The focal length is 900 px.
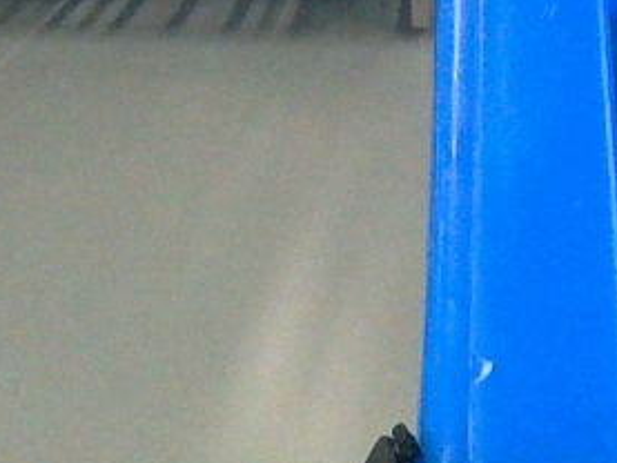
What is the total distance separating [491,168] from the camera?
9.3 cm

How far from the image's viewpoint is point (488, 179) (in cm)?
9.3

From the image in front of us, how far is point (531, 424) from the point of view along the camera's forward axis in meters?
0.078

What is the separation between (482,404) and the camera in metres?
0.080

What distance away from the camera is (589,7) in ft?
0.334

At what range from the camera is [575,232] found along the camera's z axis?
87 millimetres

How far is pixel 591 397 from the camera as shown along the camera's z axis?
0.078 meters

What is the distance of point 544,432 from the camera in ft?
0.253

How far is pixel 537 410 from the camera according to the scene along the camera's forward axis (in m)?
0.078
